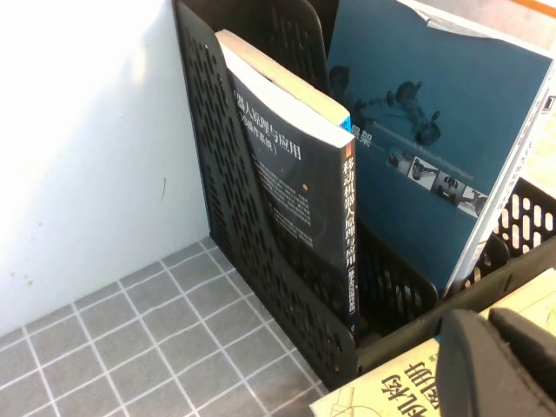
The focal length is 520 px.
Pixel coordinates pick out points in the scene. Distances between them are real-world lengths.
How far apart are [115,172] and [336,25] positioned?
0.245 meters

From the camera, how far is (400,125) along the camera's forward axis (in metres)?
0.456

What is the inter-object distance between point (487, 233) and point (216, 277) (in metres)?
0.280

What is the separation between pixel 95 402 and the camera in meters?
0.462

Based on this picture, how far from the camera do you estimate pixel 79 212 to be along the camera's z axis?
1.620 feet

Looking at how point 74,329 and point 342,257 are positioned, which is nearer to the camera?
point 342,257

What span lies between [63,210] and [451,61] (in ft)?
1.162

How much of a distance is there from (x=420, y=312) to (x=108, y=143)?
0.314 m

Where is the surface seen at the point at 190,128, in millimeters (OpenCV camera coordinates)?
(-82, -86, 513)

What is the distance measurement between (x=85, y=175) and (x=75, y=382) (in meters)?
0.187

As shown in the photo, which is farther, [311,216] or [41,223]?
[41,223]

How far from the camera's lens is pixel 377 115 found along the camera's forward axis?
0.474 meters

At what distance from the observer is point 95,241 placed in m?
0.524

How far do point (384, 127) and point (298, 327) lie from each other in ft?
0.644

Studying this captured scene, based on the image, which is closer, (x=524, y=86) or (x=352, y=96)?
(x=524, y=86)

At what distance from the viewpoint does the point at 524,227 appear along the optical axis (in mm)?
543

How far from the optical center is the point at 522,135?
373 millimetres

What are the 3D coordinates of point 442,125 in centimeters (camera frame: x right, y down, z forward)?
(13.4, -7.2, 42.0)

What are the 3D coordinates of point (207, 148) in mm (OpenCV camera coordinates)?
(-63, -64, 494)

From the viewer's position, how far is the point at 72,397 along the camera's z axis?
46.7 cm

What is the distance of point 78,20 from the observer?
1.288 feet
